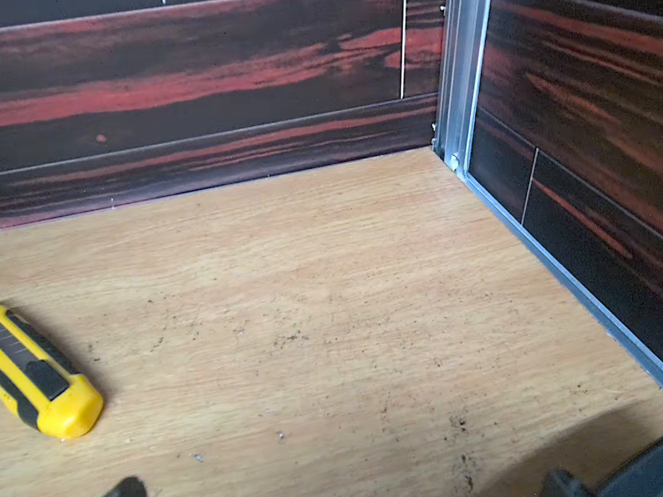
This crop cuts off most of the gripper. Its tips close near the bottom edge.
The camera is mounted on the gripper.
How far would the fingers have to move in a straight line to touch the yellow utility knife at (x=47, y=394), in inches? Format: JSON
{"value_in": 8.2}

